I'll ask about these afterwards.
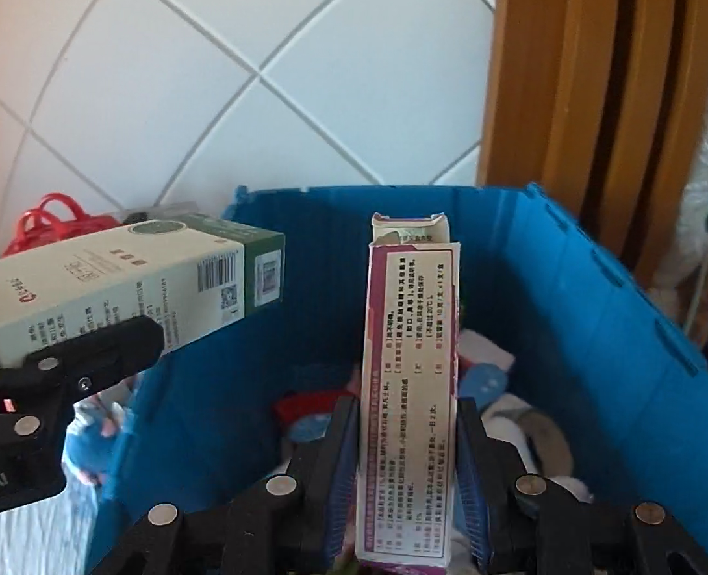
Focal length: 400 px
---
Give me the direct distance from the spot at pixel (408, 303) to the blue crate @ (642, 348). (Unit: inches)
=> 10.4 inches
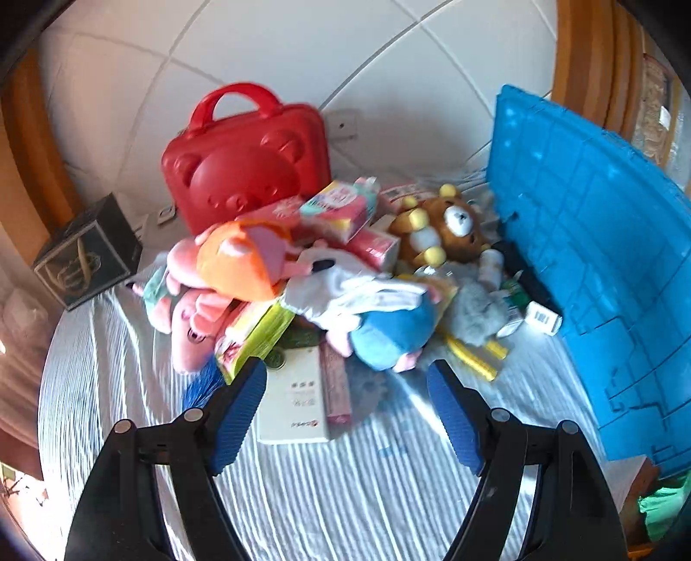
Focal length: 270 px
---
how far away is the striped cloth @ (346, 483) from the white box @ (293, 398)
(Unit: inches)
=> 4.4 inches
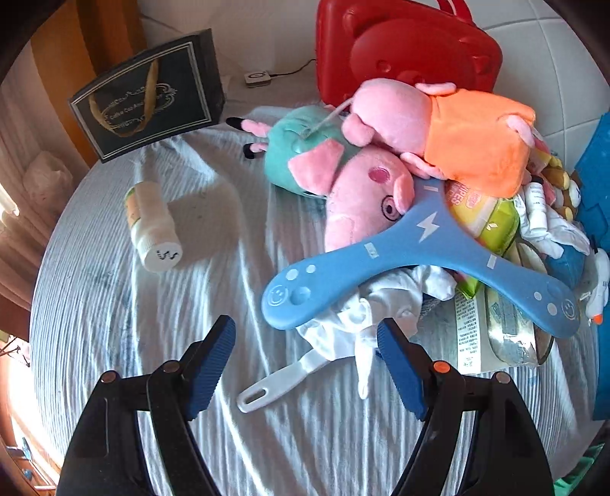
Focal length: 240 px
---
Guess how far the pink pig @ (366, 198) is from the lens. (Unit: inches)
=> 7.1 inches
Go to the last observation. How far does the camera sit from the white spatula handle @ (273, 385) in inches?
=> 6.3 inches
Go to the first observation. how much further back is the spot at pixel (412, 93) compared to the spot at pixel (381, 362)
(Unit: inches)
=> 22.4 inches
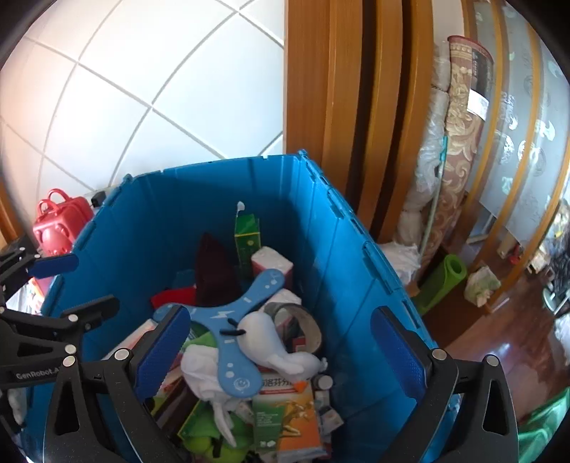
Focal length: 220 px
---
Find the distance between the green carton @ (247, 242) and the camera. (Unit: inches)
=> 17.7 inches
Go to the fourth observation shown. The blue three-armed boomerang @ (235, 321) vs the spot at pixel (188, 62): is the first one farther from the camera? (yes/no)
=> no
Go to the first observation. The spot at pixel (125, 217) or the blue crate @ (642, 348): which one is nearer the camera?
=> the blue crate @ (642, 348)
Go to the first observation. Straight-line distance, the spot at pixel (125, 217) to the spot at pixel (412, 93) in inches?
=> 25.1 inches
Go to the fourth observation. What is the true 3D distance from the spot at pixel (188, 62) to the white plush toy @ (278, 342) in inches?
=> 30.3 inches
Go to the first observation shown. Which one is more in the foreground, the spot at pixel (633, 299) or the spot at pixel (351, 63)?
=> the spot at pixel (633, 299)
